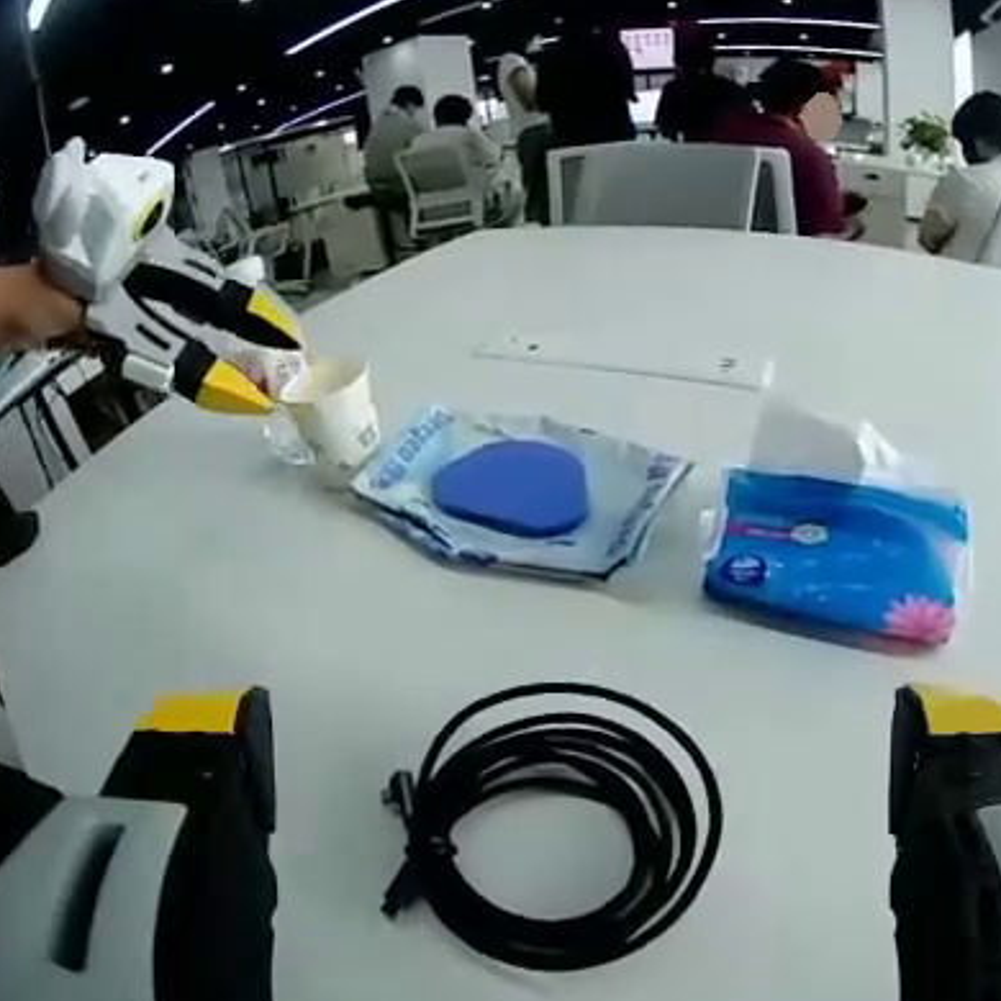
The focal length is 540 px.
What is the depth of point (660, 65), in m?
2.62
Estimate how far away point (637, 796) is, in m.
0.19
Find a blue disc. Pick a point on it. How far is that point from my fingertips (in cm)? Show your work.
Where the fingertips would meet: at (611, 675), depth ≈ 12.8 cm
Blue disc: at (519, 488), depth ≈ 34.8 cm
Forward = object depth - fingertip depth = 34.8 - 12.8 = 22.0 cm
Right of the fingertips ≈ -4.1 cm
Down from the fingertips ≈ -3.3 cm
Distance = sqrt(forward^2 + right^2 + down^2) = sqrt(22.0^2 + (-4.1)^2 + (-3.3)^2) = 22.6 cm
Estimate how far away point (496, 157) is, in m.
2.92
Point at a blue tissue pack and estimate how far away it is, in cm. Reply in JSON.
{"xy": [863, 558], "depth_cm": 24.1}
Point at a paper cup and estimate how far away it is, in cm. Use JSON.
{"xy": [327, 399], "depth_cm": 34.6}
